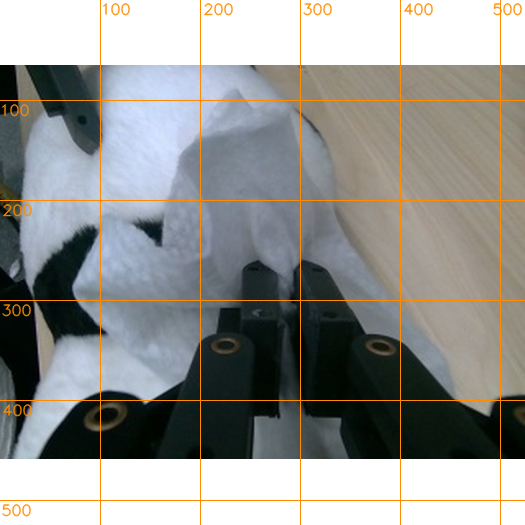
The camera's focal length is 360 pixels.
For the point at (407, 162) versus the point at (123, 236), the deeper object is the point at (407, 162).
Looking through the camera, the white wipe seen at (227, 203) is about 4.1 inches away.
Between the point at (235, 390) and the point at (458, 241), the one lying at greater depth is the point at (458, 241).
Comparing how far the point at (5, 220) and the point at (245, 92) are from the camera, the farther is the point at (5, 220).
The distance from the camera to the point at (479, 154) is 10.2 inches.
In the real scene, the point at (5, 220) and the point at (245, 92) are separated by 51.7 inches, point to point.
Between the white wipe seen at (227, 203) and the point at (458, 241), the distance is 7.2 inches.
